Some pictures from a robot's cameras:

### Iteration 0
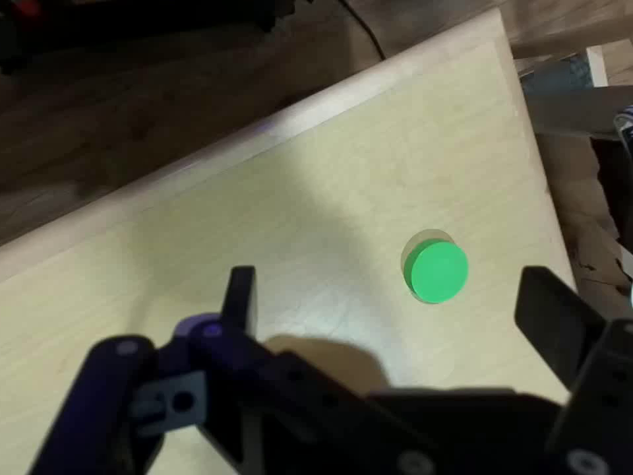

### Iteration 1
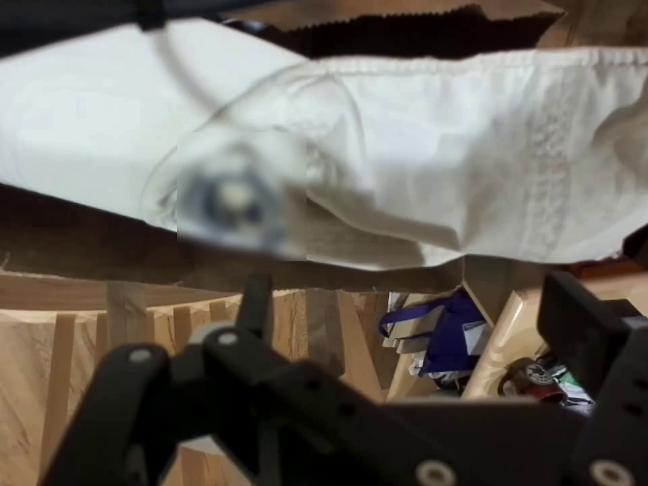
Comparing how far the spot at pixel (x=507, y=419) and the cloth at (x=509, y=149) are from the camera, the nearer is the spot at pixel (x=507, y=419).
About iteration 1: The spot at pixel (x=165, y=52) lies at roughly 7 inches from the camera.
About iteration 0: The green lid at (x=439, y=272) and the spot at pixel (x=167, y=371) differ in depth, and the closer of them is the spot at pixel (x=167, y=371).
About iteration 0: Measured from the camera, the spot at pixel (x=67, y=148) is 44 inches away.
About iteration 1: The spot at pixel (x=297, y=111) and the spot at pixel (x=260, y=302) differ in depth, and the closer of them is the spot at pixel (x=260, y=302).
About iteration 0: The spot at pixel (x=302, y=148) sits 19 inches from the camera.
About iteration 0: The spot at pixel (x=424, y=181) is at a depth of 21 inches.
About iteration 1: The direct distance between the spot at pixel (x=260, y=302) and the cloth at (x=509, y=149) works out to 4 inches.
